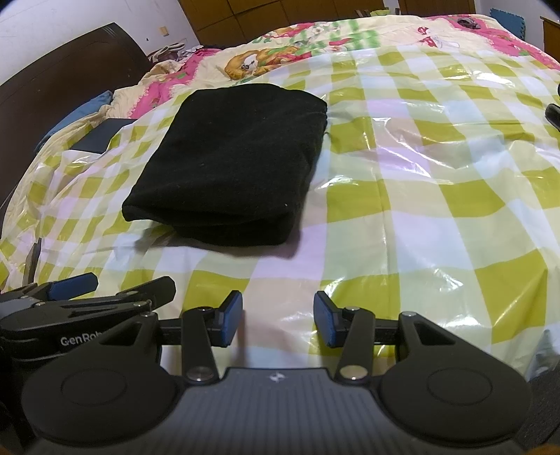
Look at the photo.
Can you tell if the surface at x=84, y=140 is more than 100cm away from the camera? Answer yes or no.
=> No.
